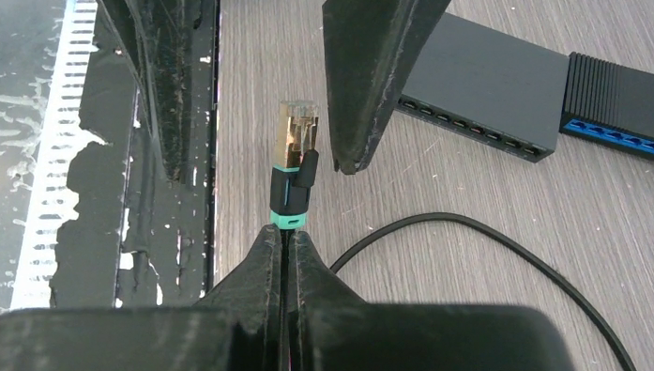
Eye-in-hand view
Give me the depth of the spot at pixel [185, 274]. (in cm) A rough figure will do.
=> Estimated at 28 centimeters.
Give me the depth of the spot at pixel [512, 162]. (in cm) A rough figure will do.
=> Estimated at 35 centimeters.
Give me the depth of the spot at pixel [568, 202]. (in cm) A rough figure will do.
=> Estimated at 34 centimeters.
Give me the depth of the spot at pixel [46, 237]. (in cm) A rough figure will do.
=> Estimated at 27 centimeters.
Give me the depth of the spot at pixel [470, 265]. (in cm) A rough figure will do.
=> Estimated at 31 centimeters.
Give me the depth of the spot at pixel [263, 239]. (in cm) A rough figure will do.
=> Estimated at 13 centimeters.
